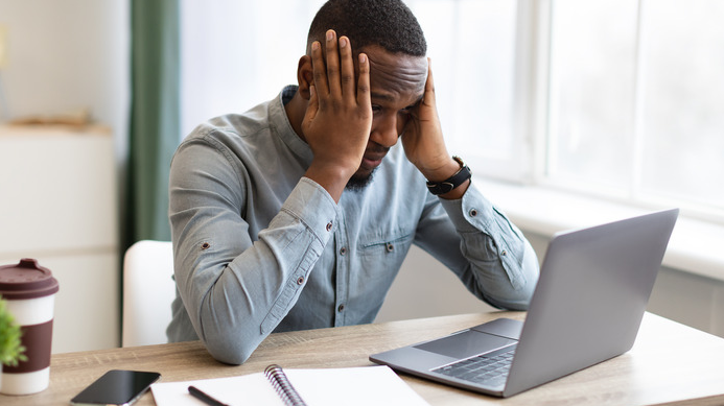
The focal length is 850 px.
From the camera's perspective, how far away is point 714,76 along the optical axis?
2.11 metres

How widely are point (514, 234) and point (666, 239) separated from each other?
1.22 feet

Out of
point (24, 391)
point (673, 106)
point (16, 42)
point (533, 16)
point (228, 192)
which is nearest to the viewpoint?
point (24, 391)

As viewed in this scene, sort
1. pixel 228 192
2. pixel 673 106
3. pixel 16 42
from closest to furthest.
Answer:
pixel 228 192, pixel 673 106, pixel 16 42

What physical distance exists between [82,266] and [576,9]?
1895 millimetres

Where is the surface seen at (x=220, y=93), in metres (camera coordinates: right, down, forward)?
(-0.52, -0.40, 3.10)

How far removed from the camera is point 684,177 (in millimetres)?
2228

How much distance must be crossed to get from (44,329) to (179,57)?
199 cm

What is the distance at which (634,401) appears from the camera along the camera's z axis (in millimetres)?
1148

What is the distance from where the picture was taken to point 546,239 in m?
2.28

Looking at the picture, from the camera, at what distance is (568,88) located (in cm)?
258

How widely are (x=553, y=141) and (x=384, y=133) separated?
1.30 m

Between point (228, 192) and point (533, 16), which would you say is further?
point (533, 16)

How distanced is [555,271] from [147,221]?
6.98ft

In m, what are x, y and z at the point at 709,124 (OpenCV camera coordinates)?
(0.88, -0.20, 2.14)

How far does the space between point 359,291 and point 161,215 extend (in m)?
1.44

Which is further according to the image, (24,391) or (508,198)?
(508,198)

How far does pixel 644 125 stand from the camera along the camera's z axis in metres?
2.33

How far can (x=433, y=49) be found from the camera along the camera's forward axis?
3.04 metres

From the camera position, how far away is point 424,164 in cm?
160

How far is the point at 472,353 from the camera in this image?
4.32 ft

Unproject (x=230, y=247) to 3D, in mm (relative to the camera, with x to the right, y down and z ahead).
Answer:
(-213, 73, 1376)

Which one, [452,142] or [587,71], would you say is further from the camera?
[452,142]
